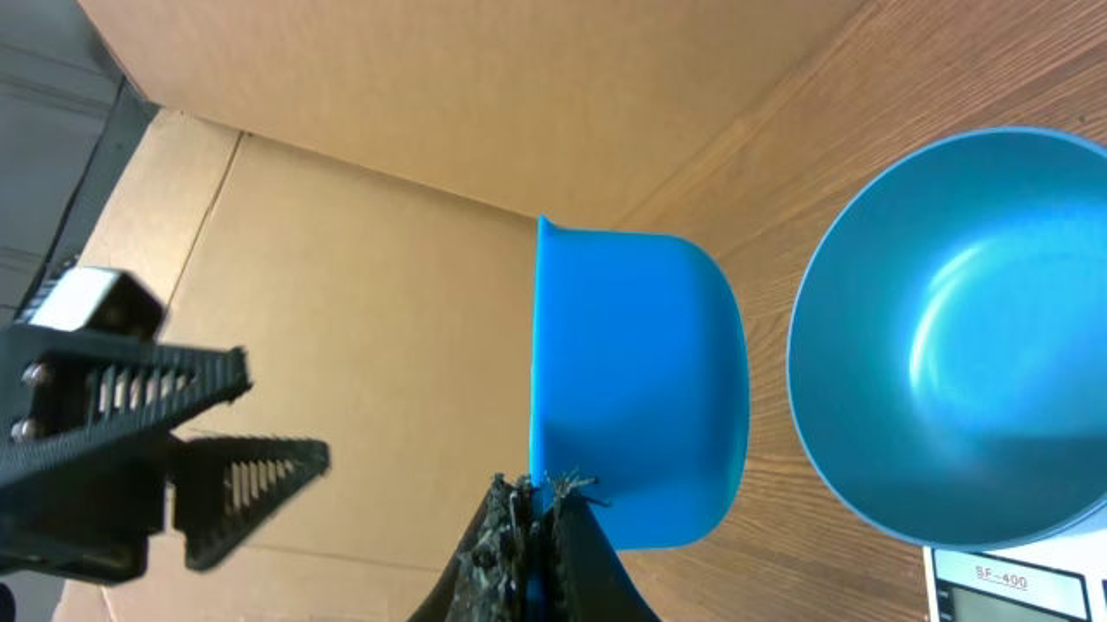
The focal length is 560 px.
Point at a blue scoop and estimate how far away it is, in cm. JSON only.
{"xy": [640, 417], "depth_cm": 9.4}
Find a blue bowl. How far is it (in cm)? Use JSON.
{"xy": [947, 339], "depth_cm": 28.6}
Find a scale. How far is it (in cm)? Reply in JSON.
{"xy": [1035, 581], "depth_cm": 24.5}
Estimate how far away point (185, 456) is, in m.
0.278
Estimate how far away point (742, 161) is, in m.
0.604
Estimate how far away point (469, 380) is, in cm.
90.0
